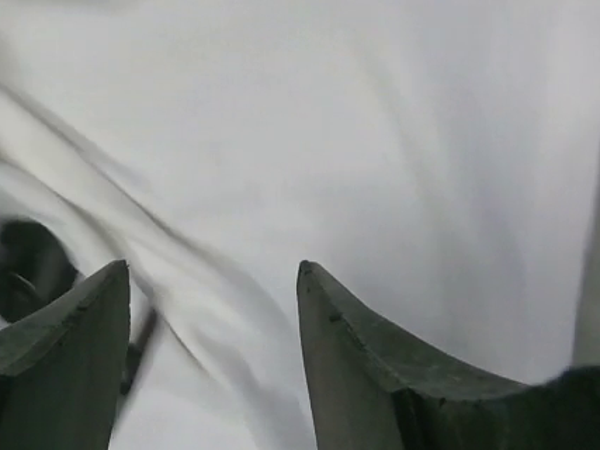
Question: In gripper-forward terms, how far away is the cloth @ (363,89) from the tips, in centimetres? Tell me briefly.
Answer: The approach-axis offset between the TCP and the cloth @ (363,89) is 9.2cm.

Question: Figure out whether the cloth @ (363,89) lies left or right of the hand. Tell me briefly.
Answer: To bring the tool in line with the cloth @ (363,89), nudge it right.

